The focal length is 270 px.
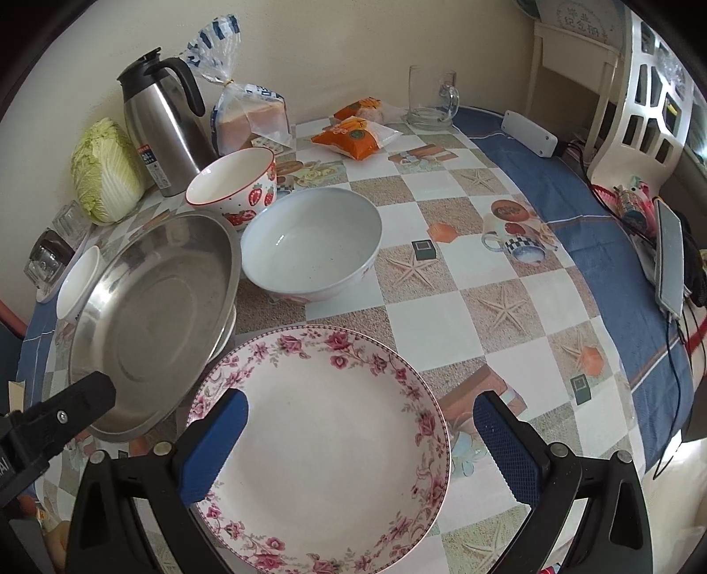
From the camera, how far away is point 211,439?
0.244ft

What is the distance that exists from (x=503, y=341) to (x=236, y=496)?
0.236 meters

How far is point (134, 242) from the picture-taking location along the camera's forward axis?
0.736ft

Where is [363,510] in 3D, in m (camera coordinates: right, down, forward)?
(0.003, 0.130, 0.142)

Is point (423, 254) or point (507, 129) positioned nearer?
point (423, 254)

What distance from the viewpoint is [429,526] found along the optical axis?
0.375ft

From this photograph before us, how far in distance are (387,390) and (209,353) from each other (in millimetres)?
117

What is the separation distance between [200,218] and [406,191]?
0.225 metres

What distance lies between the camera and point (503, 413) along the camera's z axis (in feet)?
0.269

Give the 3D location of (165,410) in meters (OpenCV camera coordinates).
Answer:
(-0.118, 0.060, 0.126)

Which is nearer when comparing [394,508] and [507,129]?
[394,508]

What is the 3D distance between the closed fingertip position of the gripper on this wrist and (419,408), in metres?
0.055

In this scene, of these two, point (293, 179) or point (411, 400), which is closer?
point (411, 400)

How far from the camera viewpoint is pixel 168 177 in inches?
13.16

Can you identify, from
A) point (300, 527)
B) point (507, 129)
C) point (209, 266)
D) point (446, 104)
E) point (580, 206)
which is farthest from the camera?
point (507, 129)

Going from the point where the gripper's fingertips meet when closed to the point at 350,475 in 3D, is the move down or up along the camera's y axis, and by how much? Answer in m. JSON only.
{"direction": "down", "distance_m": 0.072}

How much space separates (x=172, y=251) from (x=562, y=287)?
1.336ft

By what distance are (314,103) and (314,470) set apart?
0.577 meters

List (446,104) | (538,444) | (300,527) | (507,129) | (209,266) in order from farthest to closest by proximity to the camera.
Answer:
1. (507,129)
2. (446,104)
3. (209,266)
4. (300,527)
5. (538,444)

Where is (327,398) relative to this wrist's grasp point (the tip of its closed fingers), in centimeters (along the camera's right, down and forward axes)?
(-2.3, 2.5, 5.4)

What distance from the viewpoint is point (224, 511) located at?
13.3 cm

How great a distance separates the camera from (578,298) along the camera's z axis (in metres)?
0.205

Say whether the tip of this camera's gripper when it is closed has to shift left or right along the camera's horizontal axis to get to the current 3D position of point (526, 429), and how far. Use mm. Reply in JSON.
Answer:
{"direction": "right", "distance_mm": 55}

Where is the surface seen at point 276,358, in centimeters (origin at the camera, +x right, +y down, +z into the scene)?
(-6.0, 3.5, 19.2)

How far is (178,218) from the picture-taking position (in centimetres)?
22.7

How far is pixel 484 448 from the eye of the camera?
0.158m

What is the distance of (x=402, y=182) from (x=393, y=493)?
319mm
